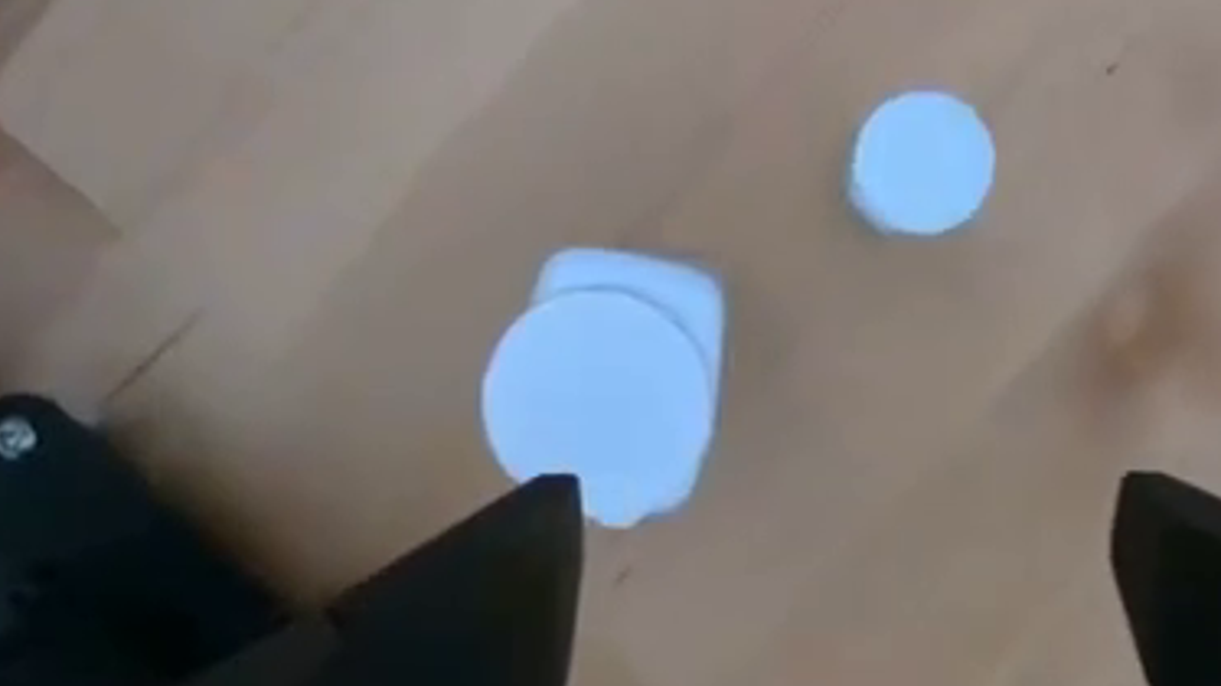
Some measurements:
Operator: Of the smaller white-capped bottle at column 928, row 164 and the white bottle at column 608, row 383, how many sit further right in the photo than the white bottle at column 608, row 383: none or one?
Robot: one
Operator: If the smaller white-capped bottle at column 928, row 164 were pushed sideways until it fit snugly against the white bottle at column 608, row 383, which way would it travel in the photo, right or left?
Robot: left
